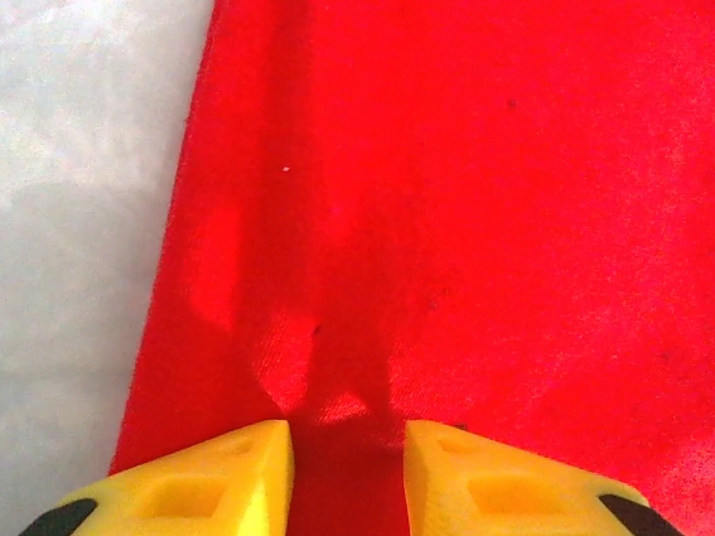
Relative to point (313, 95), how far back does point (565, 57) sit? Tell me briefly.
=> Around 0.033 m, I think.
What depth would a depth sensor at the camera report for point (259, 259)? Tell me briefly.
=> Looks like 0.089 m.
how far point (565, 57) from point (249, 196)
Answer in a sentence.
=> I'd say 0.091 m.
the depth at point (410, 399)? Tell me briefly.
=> About 0.105 m from the camera.
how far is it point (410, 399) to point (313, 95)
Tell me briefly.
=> About 0.064 m apart.
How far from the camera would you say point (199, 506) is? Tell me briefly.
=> Roughly 0.071 m from the viewpoint.
